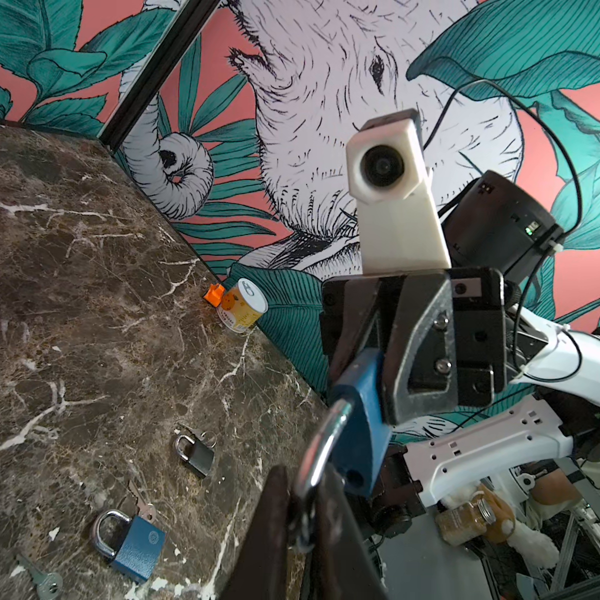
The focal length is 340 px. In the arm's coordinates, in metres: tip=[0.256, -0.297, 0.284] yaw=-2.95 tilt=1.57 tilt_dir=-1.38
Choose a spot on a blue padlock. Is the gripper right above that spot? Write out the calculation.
Blue padlock: pixel (359, 415)
Going straight down, the gripper lands at: (295, 484)
Offset right in the image ≈ 0.013 m
Offset up in the image ≈ 0.020 m
Image right, in the arm's axes = (cos(yaw), sin(yaw)) = (cos(-2.95), sin(-2.95)) = (-0.982, -0.190)
Image up, in the arm's axes = (-sin(yaw), cos(yaw)) = (0.190, -0.982)
Move = offset right * image right + offset up * image up = 0.013 * (-0.982, -0.190) + 0.020 * (0.190, -0.982) = (-0.009, -0.022) m
New position = tip + move = (0.256, -0.297) + (-0.009, -0.022) = (0.247, -0.319) m
Length of the move = sqrt((-0.009)^2 + (-0.022)^2) = 0.024 m
Lined up (within 0.02 m)? 0.024 >= 0.02, so no
